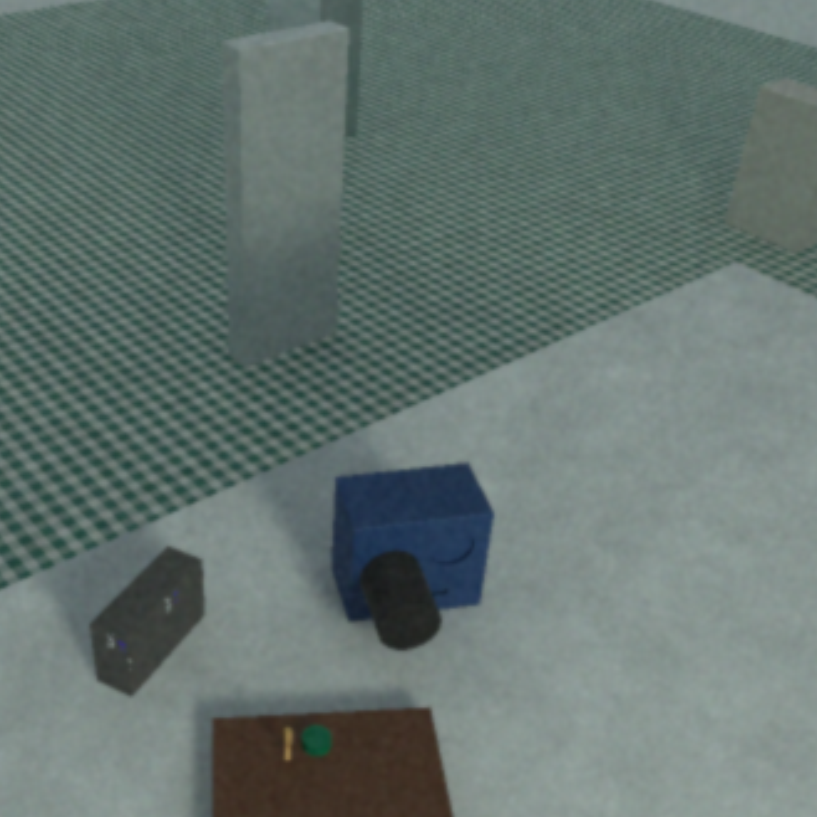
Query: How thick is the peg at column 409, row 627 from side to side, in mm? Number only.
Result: 43
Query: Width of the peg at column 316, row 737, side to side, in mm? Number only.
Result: 18
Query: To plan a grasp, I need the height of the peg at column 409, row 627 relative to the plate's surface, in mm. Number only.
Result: 51
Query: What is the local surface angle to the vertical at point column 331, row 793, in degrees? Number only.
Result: 90
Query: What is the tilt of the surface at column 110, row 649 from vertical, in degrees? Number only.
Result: 1
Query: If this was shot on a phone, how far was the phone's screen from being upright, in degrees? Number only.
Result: 34
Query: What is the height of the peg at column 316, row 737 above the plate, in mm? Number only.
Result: 7
